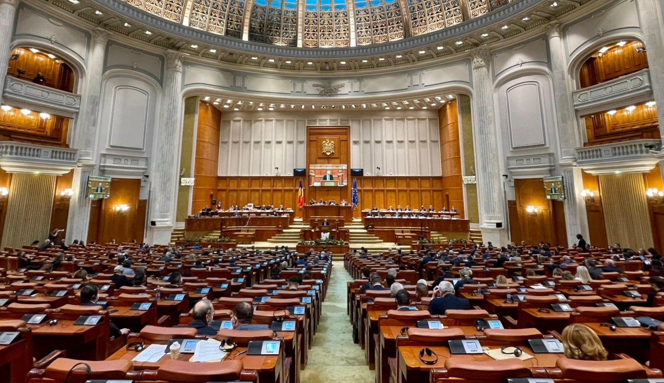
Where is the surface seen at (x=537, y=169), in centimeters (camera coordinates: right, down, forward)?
(846, -88, 1233)

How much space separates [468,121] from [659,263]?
10.9 metres

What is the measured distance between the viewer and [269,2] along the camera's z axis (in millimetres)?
16516

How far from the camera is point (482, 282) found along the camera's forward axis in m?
4.71

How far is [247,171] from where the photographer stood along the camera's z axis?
62.3ft

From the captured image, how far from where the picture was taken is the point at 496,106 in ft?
45.3

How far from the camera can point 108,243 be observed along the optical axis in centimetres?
1152

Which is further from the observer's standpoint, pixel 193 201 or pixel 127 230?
pixel 193 201

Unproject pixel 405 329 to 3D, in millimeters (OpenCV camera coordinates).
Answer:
(581, 1096, 2385)

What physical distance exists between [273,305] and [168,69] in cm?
1532

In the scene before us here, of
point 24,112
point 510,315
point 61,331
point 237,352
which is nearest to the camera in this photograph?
point 237,352

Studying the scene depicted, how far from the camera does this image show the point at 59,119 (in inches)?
539

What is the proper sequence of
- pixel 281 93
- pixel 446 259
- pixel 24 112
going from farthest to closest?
pixel 281 93 > pixel 24 112 > pixel 446 259

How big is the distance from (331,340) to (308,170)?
50.7 ft

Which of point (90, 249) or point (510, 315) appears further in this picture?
point (90, 249)

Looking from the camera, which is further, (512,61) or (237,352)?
(512,61)

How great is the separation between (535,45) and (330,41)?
34.2 feet

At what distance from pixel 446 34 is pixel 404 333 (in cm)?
1555

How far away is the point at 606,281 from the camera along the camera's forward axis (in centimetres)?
422

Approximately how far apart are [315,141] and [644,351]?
1781 cm

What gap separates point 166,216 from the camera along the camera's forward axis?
13.8 meters

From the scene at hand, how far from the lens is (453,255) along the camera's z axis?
8.09 metres

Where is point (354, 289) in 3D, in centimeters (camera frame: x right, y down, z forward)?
(35, 157, 482)
